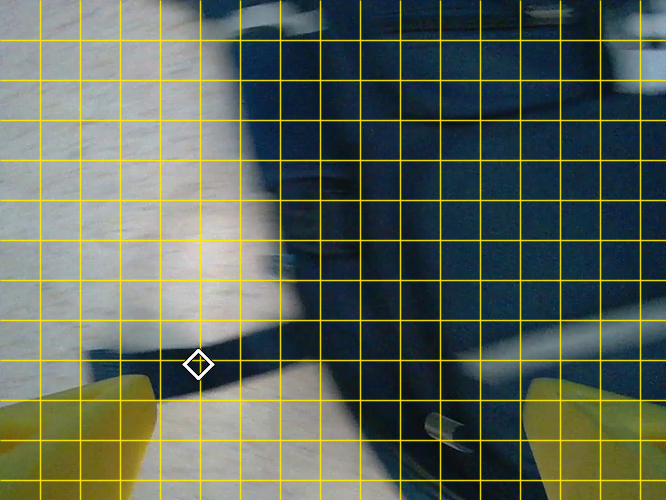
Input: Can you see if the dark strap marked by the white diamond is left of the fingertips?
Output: Yep
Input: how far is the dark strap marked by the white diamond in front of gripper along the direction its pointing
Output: I'd say 8.7 centimeters.
